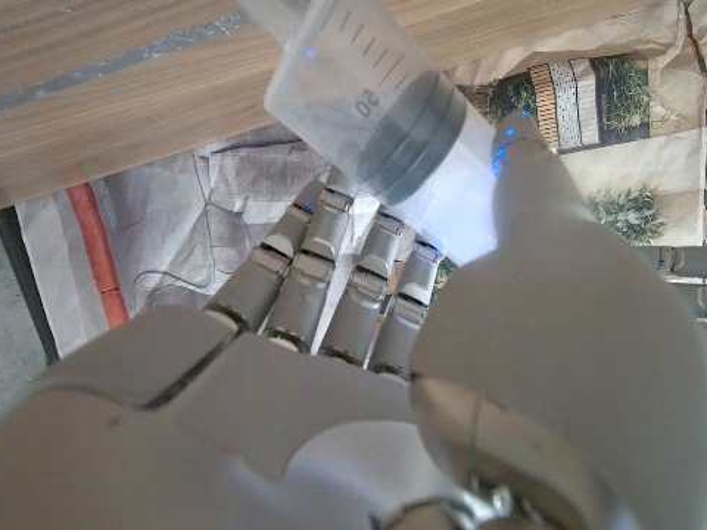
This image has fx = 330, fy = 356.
**Question:** Does the point at x=588, y=93 sit beyond the 35 cm mark from the camera?
A: Yes
B: No
**Answer:** A

**Question:** Which has the larger depth value, the point at x=511, y=87 or the point at x=472, y=248?
A: the point at x=472, y=248
B: the point at x=511, y=87
**Answer:** B

**Question:** What is the depth separation between the point at x=158, y=27 and the point at x=9, y=349, the farther of the two?
A: 31.1 cm
B: 7.0 cm
C: 11.5 cm
D: 18.9 cm
**Answer:** A

